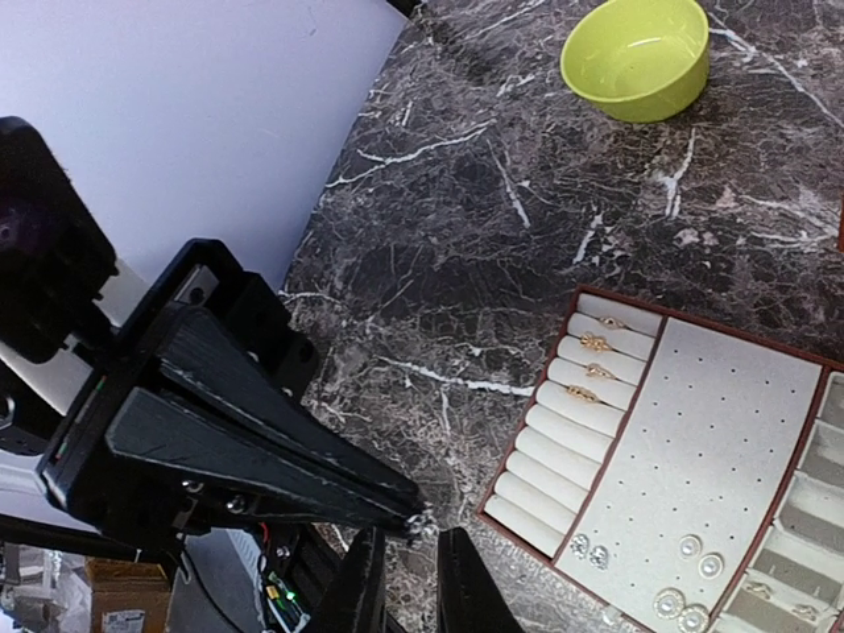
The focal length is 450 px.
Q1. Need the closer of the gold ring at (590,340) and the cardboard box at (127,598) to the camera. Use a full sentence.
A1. Between the gold ring at (590,340) and the cardboard box at (127,598), the one closer to the camera is the gold ring.

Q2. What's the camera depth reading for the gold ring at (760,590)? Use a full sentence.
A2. In this image, the depth of the gold ring at (760,590) is roughly 0.137 m.

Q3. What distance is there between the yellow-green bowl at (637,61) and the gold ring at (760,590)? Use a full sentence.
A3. Taking depth into account, the yellow-green bowl at (637,61) and the gold ring at (760,590) are 0.348 m apart.

